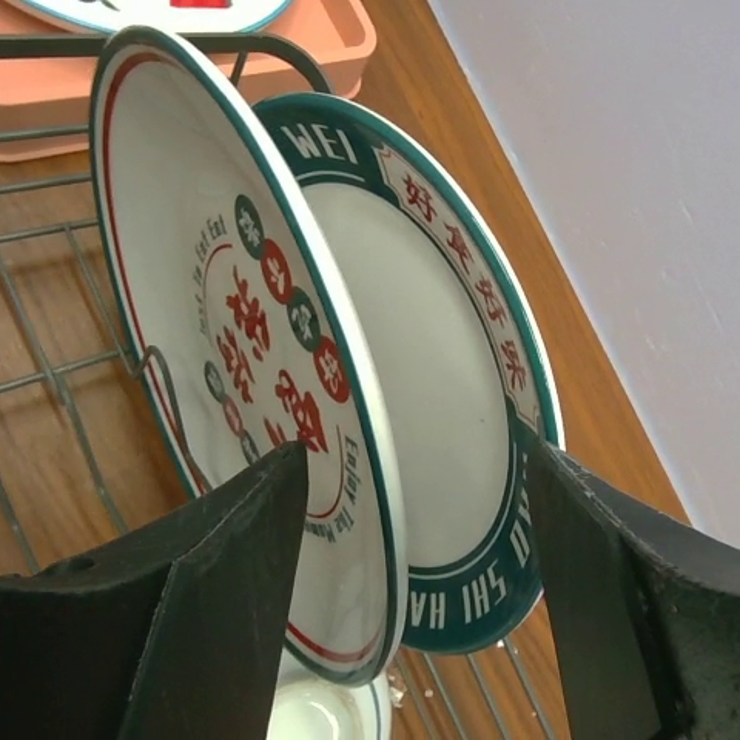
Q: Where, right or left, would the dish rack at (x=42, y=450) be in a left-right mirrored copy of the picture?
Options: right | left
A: right
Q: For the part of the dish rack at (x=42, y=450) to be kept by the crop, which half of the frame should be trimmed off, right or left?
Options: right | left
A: right
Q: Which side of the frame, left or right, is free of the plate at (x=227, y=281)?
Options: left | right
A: right
